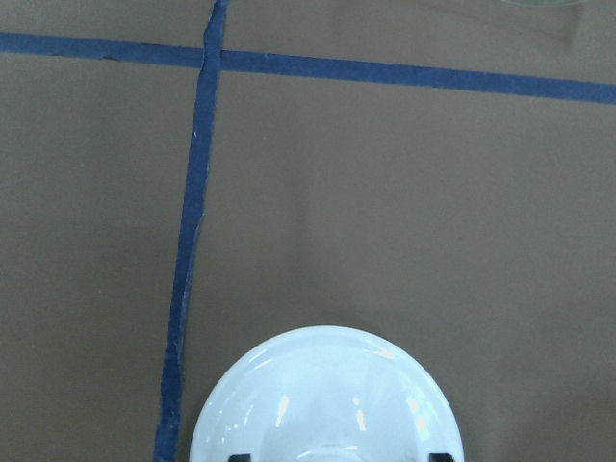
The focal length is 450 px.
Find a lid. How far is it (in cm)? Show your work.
Pixel: (327, 400)
Edges: (210, 394), (443, 394)
Span in the image = 443 - 210 = 233 px
Real span ~ 9.7 cm
Distance from the camera = focal length * real span / span in the image = 450 * 9.7 / 233 = 18.7 cm
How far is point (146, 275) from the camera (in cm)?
19.9
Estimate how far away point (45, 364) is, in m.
0.19
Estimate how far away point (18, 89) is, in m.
0.21
